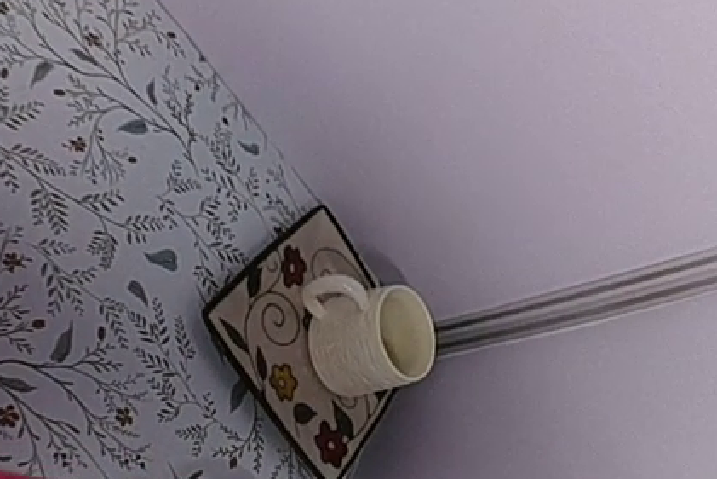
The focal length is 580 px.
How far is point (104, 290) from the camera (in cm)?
41.1
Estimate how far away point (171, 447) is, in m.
0.418
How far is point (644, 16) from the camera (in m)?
0.387
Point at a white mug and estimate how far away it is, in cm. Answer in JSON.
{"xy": [370, 336], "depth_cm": 50.2}
